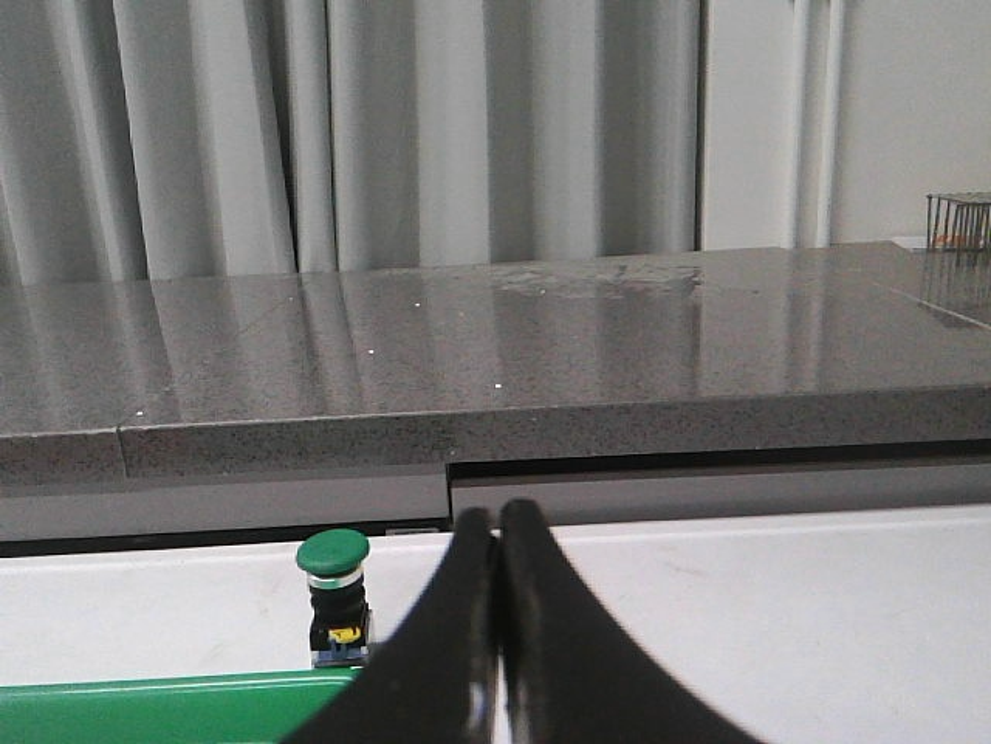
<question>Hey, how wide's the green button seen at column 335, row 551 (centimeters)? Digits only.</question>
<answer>3.7</answer>
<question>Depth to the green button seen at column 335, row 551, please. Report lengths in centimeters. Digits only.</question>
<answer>40.2</answer>
